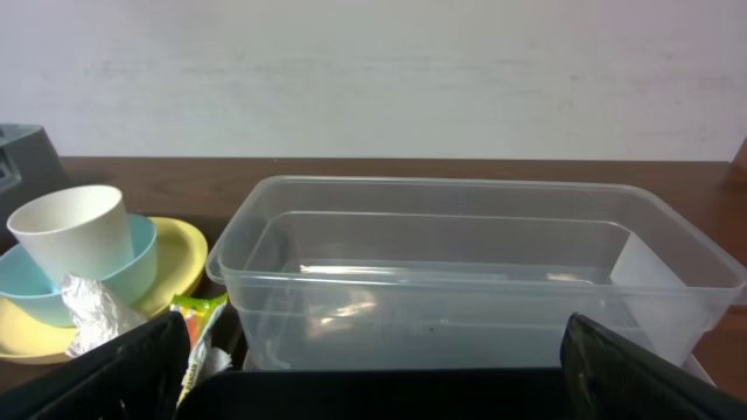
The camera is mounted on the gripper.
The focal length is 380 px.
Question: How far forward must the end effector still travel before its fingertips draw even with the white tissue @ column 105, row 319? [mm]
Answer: 122mm

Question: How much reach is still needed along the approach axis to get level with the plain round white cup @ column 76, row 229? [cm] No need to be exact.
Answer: 17cm

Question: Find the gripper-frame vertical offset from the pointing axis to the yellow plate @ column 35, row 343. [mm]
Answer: 145mm down

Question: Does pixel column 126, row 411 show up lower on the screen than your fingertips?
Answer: yes

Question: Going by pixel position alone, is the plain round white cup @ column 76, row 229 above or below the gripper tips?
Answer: above

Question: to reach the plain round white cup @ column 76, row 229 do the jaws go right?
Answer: no

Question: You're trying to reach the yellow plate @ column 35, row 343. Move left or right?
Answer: left

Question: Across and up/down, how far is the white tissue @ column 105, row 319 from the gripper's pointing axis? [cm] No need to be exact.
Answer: 18cm to the left; 10cm down

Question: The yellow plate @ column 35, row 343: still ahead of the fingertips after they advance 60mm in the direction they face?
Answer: yes

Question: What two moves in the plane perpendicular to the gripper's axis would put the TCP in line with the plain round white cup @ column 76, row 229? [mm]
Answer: 220mm to the left; 59mm down

